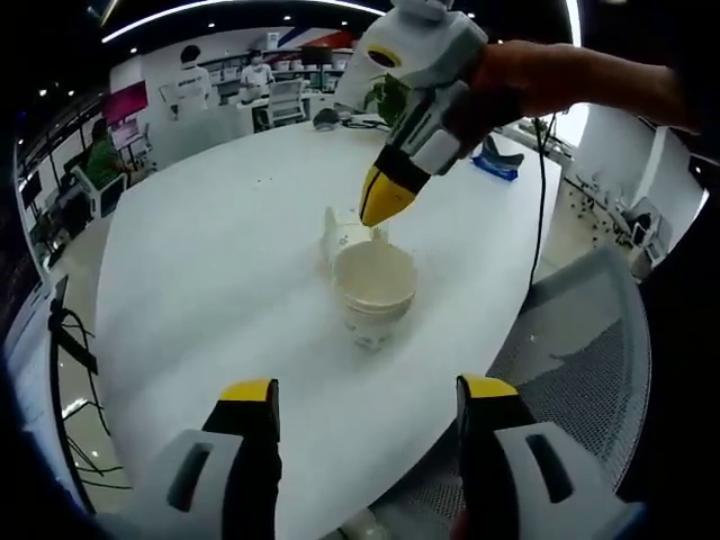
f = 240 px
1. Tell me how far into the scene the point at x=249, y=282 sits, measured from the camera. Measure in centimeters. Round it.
31 cm
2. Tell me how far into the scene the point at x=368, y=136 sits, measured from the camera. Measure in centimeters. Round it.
85 cm
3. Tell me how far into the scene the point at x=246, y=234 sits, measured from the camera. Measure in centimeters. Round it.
38 cm
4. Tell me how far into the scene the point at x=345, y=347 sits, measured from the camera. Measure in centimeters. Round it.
26 cm
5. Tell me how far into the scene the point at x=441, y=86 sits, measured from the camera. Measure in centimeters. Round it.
12 cm
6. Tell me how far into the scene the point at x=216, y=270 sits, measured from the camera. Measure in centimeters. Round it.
32 cm
